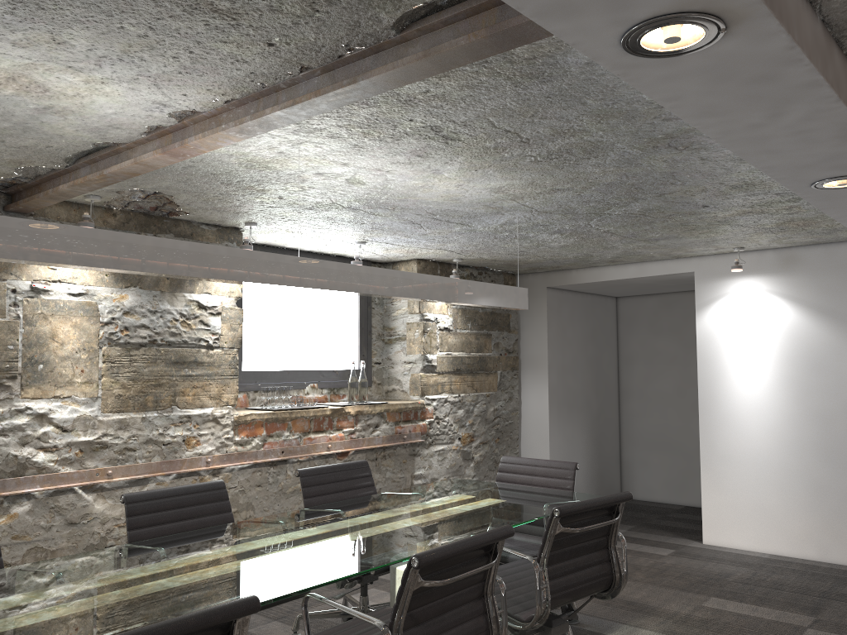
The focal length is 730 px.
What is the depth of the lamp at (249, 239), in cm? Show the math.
Edge pixels: (251, 221), (246, 249)
Physical span ≈ 16.2 cm
Apparent span = sqrt((251 - 246)^2 + (249 - 221)^2) = 28 px
Depth = focal length * physical span / apparent span = 730 * 16.2 / 28 = 422.4 cm
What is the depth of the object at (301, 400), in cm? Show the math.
Edge pixels: (288, 402), (317, 400)
Physical span ≈ 18.7 cm
Apparent span = sqrt((317 - 288)^2 + (402 - 400)^2) = 29 px
Depth = focal length * physical span / apparent span = 730 * 18.7 / 29 = 470.7 cm
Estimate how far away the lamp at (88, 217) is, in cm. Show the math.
Edge pixels: (92, 194), (86, 227)
Physical span ≈ 15.9 cm
Apparent span = sqrt((92 - 86)^2 + (227 - 194)^2) = 34 px
Depth = focal length * physical span / apparent span = 730 * 15.9 / 34 = 341.4 cm
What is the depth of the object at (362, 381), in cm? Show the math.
Edge pixels: (363, 360), (363, 403)
Physical span ≈ 29.9 cm
Apparent span = 403 - 360 = 43 px
Depth = focal length * physical span / apparent span = 730 * 29.9 / 43 = 507.6 cm
